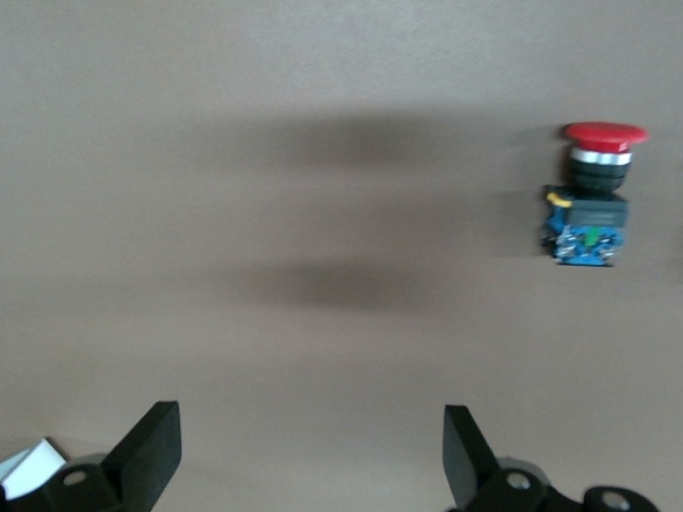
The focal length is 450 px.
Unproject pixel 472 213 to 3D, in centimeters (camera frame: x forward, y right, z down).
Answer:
(28.1, 8.2, -2.7)

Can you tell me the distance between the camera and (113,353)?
0.347m

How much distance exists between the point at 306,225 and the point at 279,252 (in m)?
0.027

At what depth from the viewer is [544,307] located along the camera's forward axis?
30.1 centimetres

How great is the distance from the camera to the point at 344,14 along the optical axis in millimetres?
247

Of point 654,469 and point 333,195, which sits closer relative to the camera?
point 333,195

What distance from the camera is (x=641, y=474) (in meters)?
0.346

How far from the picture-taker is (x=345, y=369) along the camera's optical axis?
333mm

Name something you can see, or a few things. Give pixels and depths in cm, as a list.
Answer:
- red-capped button [592, 193]: 24.8 cm

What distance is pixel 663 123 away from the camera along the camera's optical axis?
0.829 feet

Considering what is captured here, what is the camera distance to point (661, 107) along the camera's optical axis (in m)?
0.250

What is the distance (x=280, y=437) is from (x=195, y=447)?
0.075 m

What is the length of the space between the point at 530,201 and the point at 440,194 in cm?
5.5

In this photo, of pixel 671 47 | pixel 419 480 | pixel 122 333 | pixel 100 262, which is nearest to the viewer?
pixel 671 47

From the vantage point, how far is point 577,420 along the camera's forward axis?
332mm

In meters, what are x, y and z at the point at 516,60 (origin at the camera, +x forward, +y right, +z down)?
(0.247, 0.098, -0.109)

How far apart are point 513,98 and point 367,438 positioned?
0.877ft

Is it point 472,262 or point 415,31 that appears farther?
point 472,262
